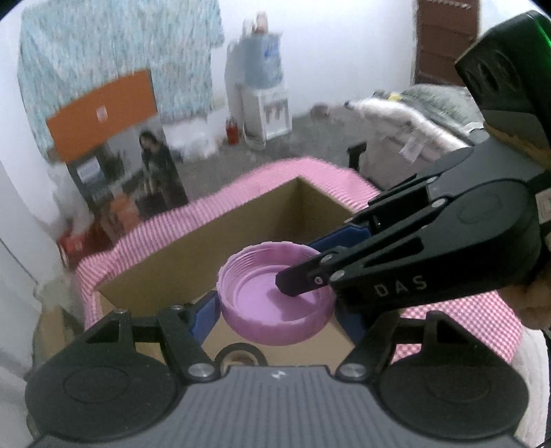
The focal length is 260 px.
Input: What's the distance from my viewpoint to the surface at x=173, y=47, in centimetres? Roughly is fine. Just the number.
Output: 116
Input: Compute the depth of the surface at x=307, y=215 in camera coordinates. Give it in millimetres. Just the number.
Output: 374
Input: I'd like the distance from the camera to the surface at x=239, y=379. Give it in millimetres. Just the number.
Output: 56
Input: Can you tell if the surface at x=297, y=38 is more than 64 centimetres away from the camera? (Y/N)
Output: Y
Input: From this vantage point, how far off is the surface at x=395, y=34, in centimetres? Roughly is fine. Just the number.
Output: 173
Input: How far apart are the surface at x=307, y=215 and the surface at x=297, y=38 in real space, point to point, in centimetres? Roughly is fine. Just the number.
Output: 175
